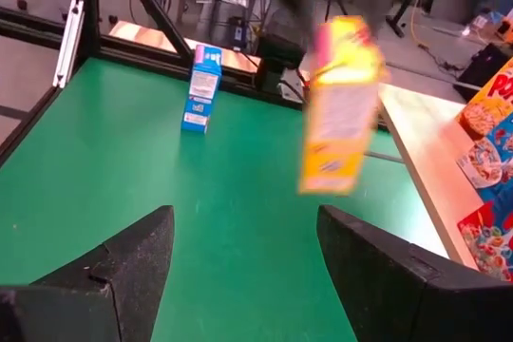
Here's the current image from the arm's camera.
Input: Would swinging the camera left bring the yellow cereal box at column 350, row 62 closer to the middle of the image?
(A) no
(B) yes
Output: A
Input: In a vertically flipped version of this photo, is the yellow cereal box at column 350, row 62 on the right or left?
(A) right
(B) left
Output: A
